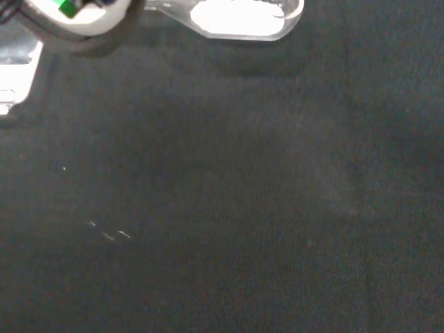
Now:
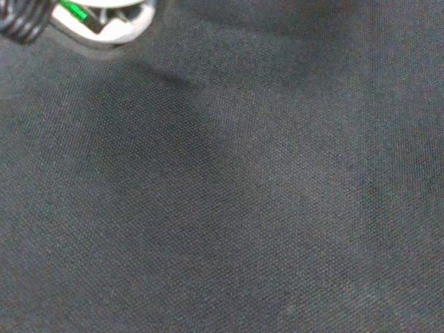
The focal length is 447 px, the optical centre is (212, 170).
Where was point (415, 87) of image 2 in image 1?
[383, 95]
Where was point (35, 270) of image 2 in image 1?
[156, 237]
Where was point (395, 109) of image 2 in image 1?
[370, 112]
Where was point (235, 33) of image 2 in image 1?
[257, 76]
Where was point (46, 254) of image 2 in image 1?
[161, 227]
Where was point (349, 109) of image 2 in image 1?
[339, 116]
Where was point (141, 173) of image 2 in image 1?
[209, 173]
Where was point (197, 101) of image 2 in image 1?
[238, 124]
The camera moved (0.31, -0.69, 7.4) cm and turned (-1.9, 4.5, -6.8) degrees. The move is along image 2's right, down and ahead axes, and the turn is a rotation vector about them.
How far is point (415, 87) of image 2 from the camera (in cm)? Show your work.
Same point in image 1: (383, 95)
Lens distortion: small
Corrected for the turn = (383, 95) rotated by (1.9, -4.5, 6.8) degrees = (353, 100)
Shift in x = 353 - 415 = -62 px
Pixels from centre = 353 - 212 = 141 px
Depth = (focal length * move right - pixels from centre * move ahead) / shift = (447 * 0.31 - 141 * 7.4) / (-62) = (138.57 - 1043.4) / (-62) = -904.83 / (-62) = 14.6 cm
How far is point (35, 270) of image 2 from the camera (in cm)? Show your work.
Same point in image 1: (156, 237)
Lens distortion: small
Corrected for the turn = (156, 237) rotated by (1.9, -4.5, 6.8) degrees = (114, 214)
Shift in x = 114 - 35 = 79 px
Pixels from centre = 114 - 212 = -98 px
Depth = (focal length * move right - pixels from centre * move ahead) / shift = (447 * 0.31 - (-98) * 7.4) / 79 = (138.57 - (-725.2)) / 79 = 863.77 / 79 = 10.9 cm
